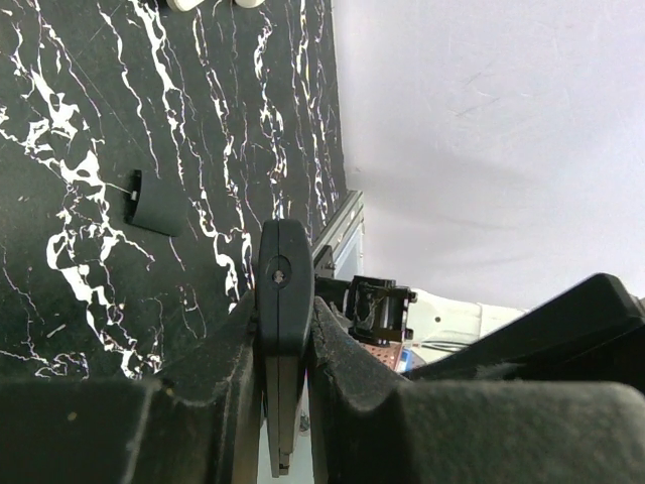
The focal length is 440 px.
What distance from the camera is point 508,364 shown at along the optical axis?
199 millimetres

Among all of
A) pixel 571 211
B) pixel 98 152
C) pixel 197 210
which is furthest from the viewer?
pixel 571 211

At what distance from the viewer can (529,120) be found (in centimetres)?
67.8

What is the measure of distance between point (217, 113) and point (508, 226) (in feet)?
1.891

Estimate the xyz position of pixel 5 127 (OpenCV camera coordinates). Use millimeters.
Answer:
(-161, -58, 208)

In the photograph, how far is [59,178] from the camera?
0.785 ft

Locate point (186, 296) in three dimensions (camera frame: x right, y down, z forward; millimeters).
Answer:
(-116, 47, 364)

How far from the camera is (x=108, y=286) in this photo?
0.922 feet

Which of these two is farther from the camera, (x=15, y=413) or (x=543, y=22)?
(x=543, y=22)

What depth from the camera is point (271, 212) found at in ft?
1.653

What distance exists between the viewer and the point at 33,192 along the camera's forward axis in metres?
0.225

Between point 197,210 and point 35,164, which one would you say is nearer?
point 35,164

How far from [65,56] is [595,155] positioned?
2.297 feet

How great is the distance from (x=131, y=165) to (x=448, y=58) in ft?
1.797

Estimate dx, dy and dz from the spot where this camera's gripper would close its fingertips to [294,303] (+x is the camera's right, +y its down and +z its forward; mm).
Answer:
(7, -5, -46)

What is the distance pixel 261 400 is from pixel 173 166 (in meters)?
0.266

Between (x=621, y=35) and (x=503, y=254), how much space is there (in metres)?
0.366

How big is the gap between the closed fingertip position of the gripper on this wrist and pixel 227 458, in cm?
9.3

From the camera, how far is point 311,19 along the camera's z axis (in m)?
0.566

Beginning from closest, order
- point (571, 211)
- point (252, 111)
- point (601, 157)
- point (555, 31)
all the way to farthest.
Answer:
point (252, 111), point (555, 31), point (601, 157), point (571, 211)

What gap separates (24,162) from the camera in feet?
0.718

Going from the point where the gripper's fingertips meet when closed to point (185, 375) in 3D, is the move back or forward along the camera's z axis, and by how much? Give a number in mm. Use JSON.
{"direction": "back", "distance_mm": 73}

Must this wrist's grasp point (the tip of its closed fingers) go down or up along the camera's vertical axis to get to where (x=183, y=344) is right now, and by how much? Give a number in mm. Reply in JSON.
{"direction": "down", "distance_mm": 69}

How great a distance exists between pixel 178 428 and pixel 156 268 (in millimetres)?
304

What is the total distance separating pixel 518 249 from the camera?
0.789m

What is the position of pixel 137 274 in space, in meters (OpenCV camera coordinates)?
(-0.134, 0.024, 0.307)

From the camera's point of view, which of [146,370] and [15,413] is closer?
[15,413]
